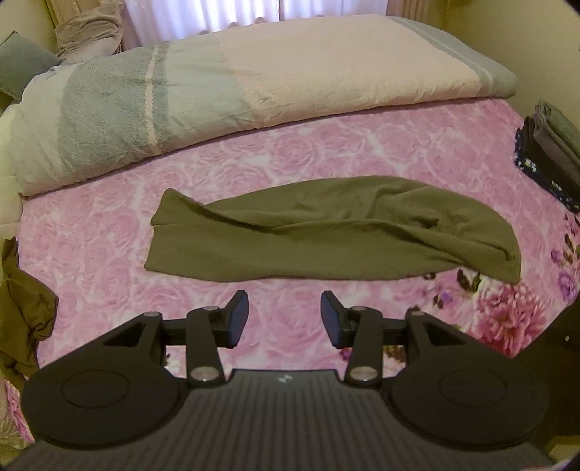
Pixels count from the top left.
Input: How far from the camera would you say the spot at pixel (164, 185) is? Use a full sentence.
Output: The distance between the lens and the spot at pixel (164, 185) is 24.6 in.
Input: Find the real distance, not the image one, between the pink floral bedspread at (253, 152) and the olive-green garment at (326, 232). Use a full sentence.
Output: The vector from the pink floral bedspread at (253, 152) to the olive-green garment at (326, 232) has a length of 11.4 in.
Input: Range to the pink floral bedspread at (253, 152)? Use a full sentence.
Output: The depth of the pink floral bedspread at (253, 152) is 26.0 in.
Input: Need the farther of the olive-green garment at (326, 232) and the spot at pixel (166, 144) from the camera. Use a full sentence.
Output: Of the olive-green garment at (326, 232) and the spot at pixel (166, 144), the more distant from the viewpoint is the spot at pixel (166, 144).
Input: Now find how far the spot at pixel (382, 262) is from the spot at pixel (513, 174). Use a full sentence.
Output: The real-world distance between the spot at pixel (513, 174) and the spot at pixel (382, 262) is approximately 22.9 in.
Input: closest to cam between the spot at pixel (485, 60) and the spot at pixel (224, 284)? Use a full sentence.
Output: Between the spot at pixel (485, 60) and the spot at pixel (224, 284), the one closer to the camera is the spot at pixel (224, 284).
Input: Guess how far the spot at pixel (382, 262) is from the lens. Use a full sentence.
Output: The spot at pixel (382, 262) lies at roughly 19.1 in from the camera.
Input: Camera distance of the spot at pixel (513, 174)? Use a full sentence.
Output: From where the picture was taken, the spot at pixel (513, 174) is about 23.5 in away.
